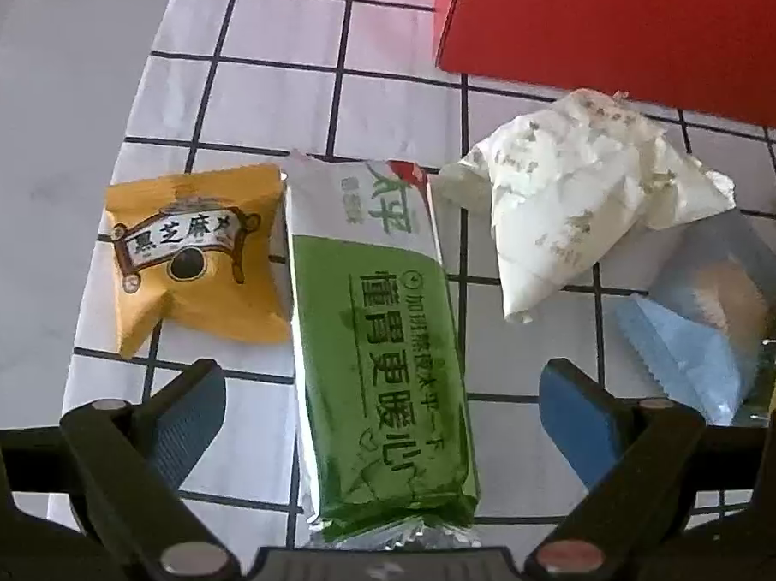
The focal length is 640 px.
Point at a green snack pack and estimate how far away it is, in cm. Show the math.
Pixel: (379, 374)
Opposite edges: (296, 359), (454, 339)
Size in the image = √((454 − 296)² + (359 − 339)²) = 159 px
Physical size ≈ 4.5 cm
Depth = focal length × physical size / size in the image = 640 × 4.5 / 159 = 18.1 cm
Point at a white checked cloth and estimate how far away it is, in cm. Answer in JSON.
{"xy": [297, 19], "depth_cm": 24.8}
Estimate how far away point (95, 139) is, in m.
0.217
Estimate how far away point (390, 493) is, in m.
0.157
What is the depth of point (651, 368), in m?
0.195
